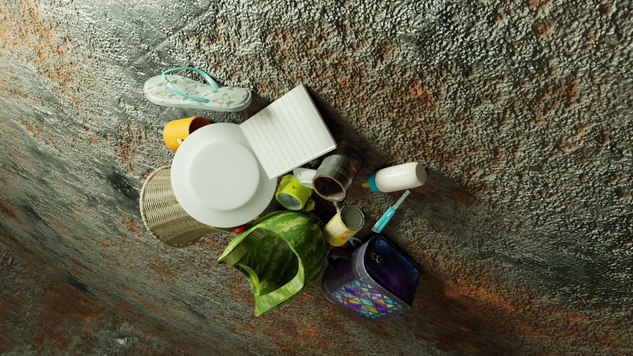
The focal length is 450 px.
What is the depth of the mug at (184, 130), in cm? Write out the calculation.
Opposite edges: (167, 146), (204, 117)
True size ~ 11.6 cm
Apparent size = sqrt((204 - 167)**2 + (146 - 117)**2) = 47 px
Distance = focal length * true size / apparent size = 450 * 11.6 / 47 = 111.1 cm
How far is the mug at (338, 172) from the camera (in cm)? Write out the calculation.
Opposite edges: (353, 142), (322, 198)
True size ~ 13.4 cm
Apparent size = sqrt((353 - 322)**2 + (198 - 142)**2) = 64 px
Distance = focal length * true size / apparent size = 450 * 13.4 / 64 = 94.2 cm
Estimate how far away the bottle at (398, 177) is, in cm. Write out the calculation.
Opposite edges: (362, 185), (426, 172)
True size ~ 13.4 cm
Apparent size = sqrt((426 - 362)**2 + (185 - 172)**2) = 65 px
Distance = focal length * true size / apparent size = 450 * 13.4 / 65 = 92.8 cm
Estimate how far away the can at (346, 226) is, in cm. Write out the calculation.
Opposite edges: (327, 241), (360, 209)
True size ~ 11.4 cm
Apparent size = sqrt((360 - 327)**2 + (241 - 209)**2) = 46 px
Distance = focal length * true size / apparent size = 450 * 11.4 / 46 = 111.5 cm
